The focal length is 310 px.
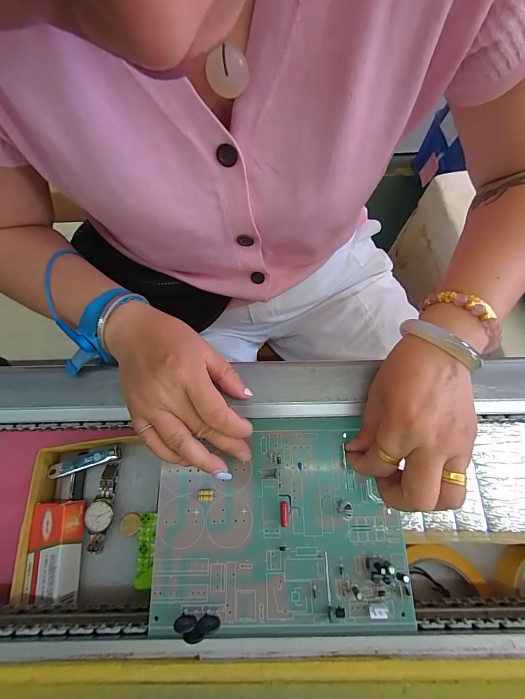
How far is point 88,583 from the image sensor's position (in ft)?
0.957

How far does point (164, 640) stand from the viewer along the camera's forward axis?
0.706ft

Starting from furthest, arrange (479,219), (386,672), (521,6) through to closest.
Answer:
(479,219)
(386,672)
(521,6)

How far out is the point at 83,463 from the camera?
316 mm

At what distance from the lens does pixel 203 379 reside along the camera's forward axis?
218mm

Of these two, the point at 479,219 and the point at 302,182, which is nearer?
the point at 302,182

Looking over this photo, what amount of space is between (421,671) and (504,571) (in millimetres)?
147

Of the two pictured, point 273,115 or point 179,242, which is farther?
point 179,242

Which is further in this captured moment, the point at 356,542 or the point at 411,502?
the point at 356,542

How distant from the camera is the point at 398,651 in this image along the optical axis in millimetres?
208

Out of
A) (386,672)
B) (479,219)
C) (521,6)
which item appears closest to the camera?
(521,6)

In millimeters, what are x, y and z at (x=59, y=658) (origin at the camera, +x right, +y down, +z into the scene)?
(-136, 208, 208)

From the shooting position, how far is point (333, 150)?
0.686 feet

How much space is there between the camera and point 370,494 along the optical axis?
24.3 centimetres

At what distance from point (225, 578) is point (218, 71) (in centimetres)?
33.5

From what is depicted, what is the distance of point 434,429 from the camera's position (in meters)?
0.195

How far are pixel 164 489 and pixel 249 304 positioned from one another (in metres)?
0.221

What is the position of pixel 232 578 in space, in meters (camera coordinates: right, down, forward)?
(-0.022, 0.168, 0.227)

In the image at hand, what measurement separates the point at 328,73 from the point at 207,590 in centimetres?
34.7

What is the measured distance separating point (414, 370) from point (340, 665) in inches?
7.84

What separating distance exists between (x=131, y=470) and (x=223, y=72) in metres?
0.342

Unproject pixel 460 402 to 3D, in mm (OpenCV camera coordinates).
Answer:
(133, 35, 208)

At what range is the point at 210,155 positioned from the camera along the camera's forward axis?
0.220 meters
